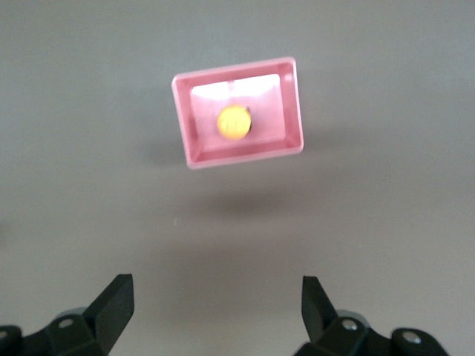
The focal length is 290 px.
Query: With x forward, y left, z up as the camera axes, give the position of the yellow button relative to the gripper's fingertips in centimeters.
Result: [16.3, -0.4, 12.4]
